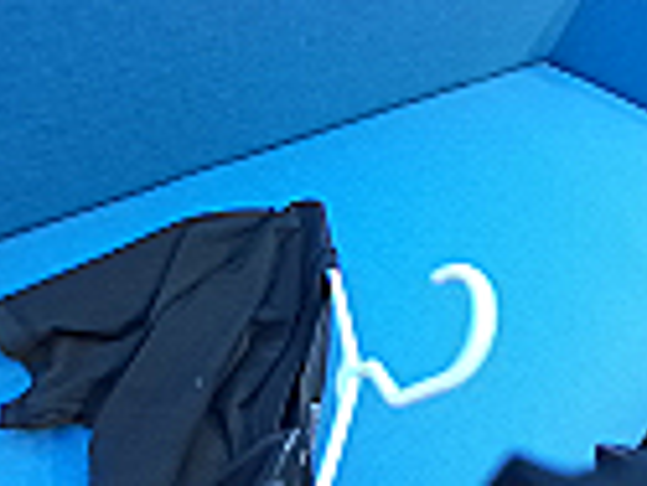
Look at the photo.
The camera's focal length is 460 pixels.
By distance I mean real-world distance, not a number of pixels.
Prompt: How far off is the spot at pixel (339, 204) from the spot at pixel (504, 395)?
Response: about 26.7 centimeters

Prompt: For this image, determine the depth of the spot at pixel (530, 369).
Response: about 45.4 centimeters

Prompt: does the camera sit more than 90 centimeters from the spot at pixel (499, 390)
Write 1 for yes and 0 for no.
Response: 0

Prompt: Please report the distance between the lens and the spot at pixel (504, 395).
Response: about 43.1 centimeters

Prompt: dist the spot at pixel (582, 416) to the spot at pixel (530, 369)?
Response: about 6.6 centimeters

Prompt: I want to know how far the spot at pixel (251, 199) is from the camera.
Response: about 51.5 centimeters

